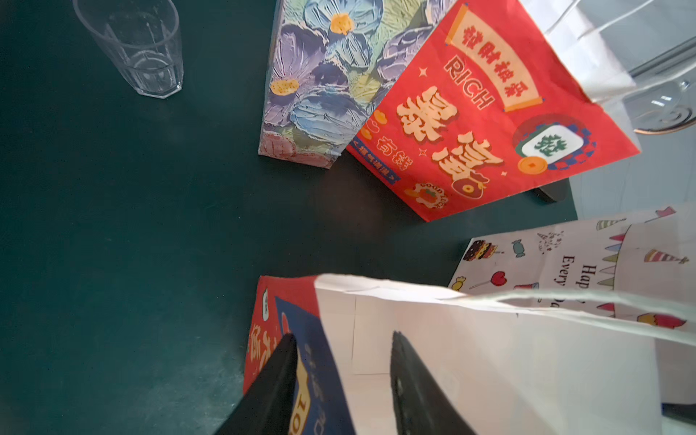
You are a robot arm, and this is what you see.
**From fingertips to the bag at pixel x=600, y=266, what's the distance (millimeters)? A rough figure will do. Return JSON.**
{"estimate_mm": 330}

